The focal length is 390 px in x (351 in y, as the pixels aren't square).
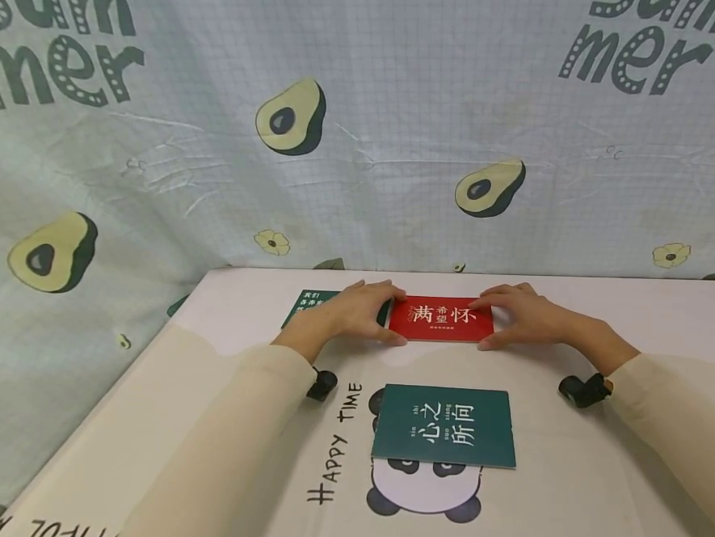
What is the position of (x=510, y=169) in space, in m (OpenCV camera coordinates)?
(0.202, -0.146, 0.490)

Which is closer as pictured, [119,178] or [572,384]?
[572,384]

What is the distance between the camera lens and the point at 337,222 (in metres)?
0.582

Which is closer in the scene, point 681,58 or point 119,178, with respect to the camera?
point 681,58

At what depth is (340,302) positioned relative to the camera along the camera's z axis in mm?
469

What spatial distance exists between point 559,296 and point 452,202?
5.885 ft

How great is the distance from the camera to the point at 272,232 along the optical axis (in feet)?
2.039

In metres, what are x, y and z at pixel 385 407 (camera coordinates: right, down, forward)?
(0.032, 0.172, 0.433)

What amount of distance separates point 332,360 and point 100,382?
26.3 centimetres

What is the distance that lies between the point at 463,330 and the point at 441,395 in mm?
111

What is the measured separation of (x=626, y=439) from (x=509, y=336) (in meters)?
0.161

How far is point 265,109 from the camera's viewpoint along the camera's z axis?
1.590 feet

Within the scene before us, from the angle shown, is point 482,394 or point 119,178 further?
point 119,178

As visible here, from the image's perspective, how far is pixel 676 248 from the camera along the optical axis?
1.659ft

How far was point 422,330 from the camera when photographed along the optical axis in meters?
0.519

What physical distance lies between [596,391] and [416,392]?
0.634 ft

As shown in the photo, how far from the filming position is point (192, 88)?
47.6 centimetres

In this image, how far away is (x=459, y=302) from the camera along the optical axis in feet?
1.806

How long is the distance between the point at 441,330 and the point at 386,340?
81mm

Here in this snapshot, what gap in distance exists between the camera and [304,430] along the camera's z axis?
0.427 m

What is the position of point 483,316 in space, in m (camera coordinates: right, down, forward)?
(0.175, 0.074, 0.520)
